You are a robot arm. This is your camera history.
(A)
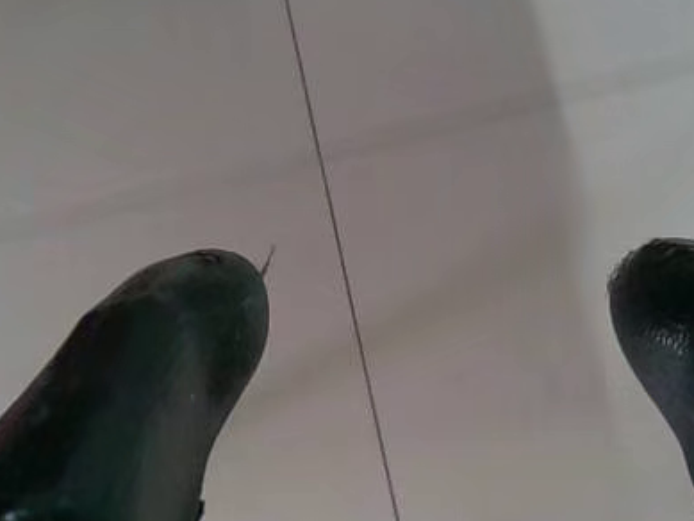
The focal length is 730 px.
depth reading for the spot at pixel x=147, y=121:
33.0 inches
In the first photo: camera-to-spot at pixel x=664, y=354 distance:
3.4 inches
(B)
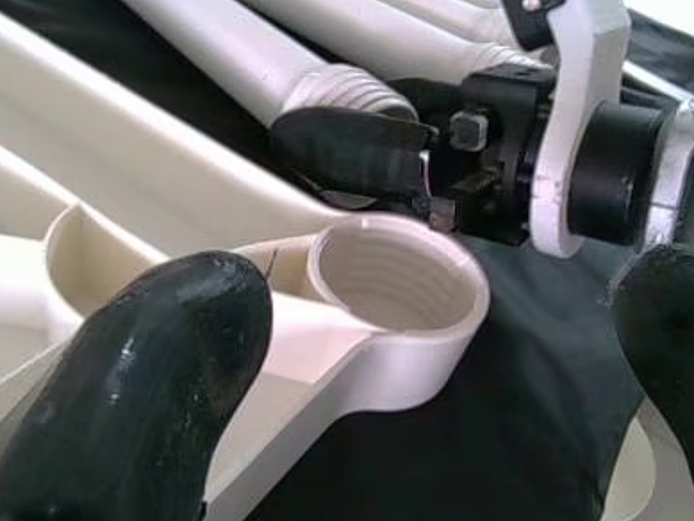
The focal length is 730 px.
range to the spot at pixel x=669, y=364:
3.4 inches
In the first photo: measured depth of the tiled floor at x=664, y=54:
31.1 inches
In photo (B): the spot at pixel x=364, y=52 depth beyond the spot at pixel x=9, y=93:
3.3 inches
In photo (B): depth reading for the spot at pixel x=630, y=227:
8.9 inches
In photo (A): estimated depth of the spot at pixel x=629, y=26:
31.7 inches
